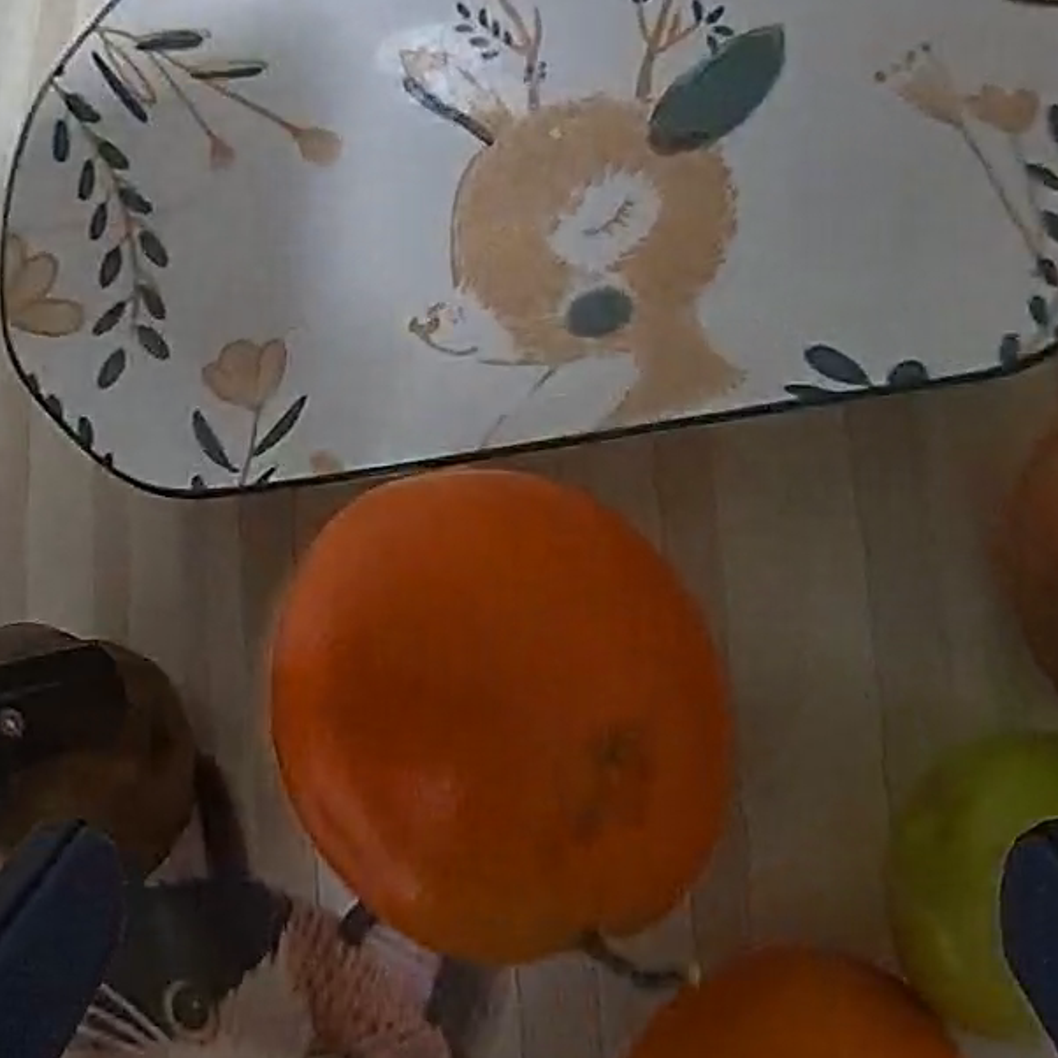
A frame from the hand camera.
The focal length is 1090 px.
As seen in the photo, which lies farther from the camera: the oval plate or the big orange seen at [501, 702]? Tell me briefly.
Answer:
The oval plate.
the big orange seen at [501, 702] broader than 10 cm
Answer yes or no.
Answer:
No.
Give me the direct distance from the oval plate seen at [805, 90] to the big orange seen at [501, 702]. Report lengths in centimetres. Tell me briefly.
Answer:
15.0 cm or so.
